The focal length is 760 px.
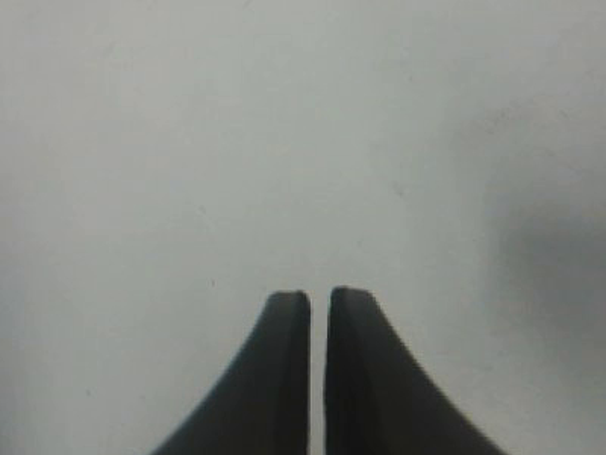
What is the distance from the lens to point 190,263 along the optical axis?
0.23m

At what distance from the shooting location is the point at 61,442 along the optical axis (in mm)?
248

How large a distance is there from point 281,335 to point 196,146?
0.13 metres

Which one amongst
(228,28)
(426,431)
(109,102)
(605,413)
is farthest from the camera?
(109,102)

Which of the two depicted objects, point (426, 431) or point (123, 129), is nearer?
point (426, 431)

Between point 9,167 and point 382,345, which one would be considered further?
point 9,167

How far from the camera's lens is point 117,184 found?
23.9cm

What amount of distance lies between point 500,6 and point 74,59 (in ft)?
0.46

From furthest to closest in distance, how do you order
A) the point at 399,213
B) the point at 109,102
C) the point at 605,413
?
the point at 109,102 > the point at 399,213 > the point at 605,413

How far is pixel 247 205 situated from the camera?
0.713 ft

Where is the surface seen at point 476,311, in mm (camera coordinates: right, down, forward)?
(43, 20, 188)

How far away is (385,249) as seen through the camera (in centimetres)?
19.9

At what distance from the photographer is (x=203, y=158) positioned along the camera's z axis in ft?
0.73

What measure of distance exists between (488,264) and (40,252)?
0.15 m

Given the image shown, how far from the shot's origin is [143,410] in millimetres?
234

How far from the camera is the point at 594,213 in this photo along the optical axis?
175mm

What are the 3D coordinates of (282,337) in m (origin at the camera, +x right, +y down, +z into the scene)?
(-0.003, 0.014, 0.101)

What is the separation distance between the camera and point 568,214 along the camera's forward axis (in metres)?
0.18

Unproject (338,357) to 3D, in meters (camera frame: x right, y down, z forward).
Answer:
(0.005, 0.017, 0.100)

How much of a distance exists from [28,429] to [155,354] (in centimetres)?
5.7

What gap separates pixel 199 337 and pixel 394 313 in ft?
0.20

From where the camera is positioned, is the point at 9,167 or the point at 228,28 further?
the point at 9,167

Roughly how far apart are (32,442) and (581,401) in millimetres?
171
